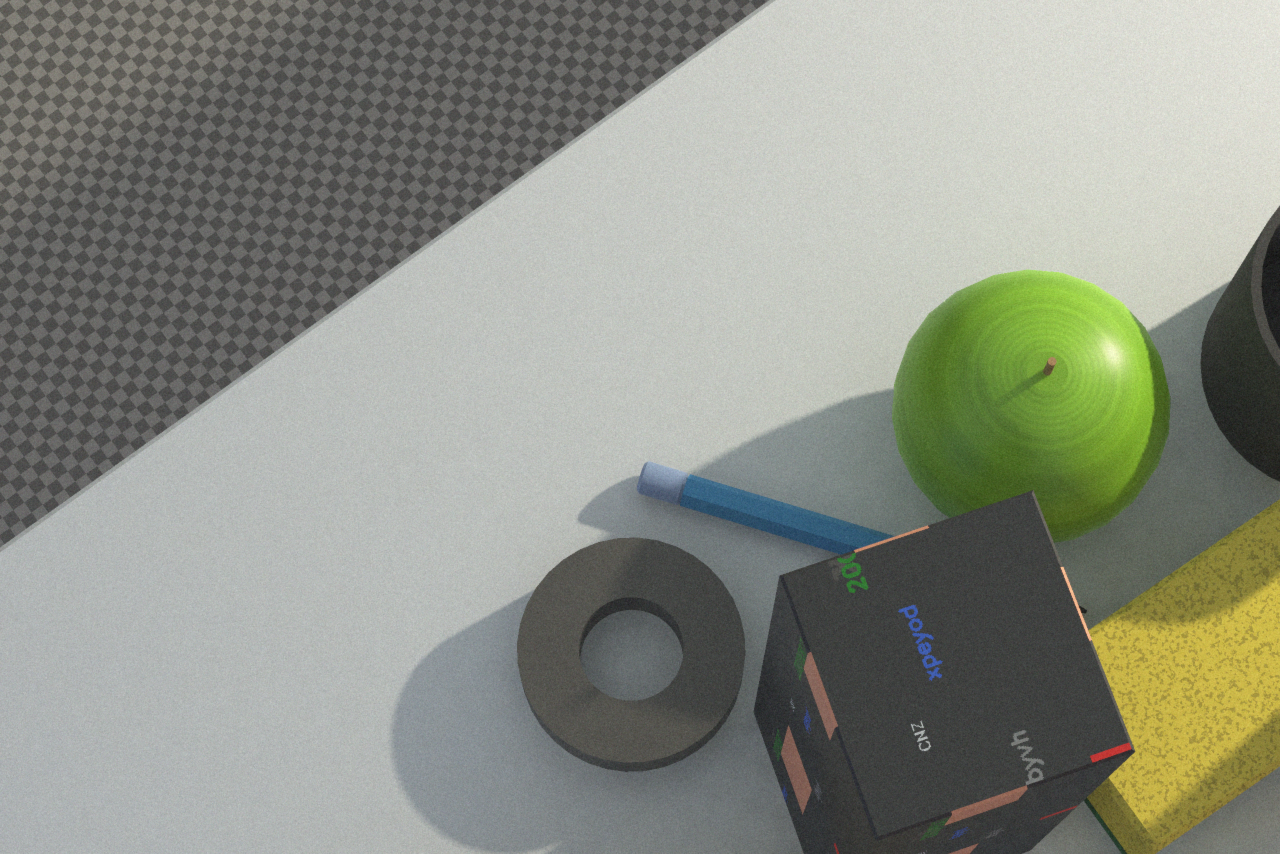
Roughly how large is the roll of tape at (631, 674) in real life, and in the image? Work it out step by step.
Real span ≈ 7.1 cm
Edge pixels: (631, 538), (631, 771)
Span in pixels = 771 − 538 = 233 px
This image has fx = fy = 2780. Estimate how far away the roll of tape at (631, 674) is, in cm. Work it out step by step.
Depth = focal length × real span / span in pixels = 2780 × 7.1 / 233 = 84.7 cm
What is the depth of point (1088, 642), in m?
0.664
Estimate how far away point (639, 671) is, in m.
0.863
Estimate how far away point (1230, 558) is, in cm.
82.9
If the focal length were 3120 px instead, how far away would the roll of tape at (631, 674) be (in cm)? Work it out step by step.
Depth = focal length × real span / span in pixels = 3120 × 7.1 / 233 = 95.1 cm
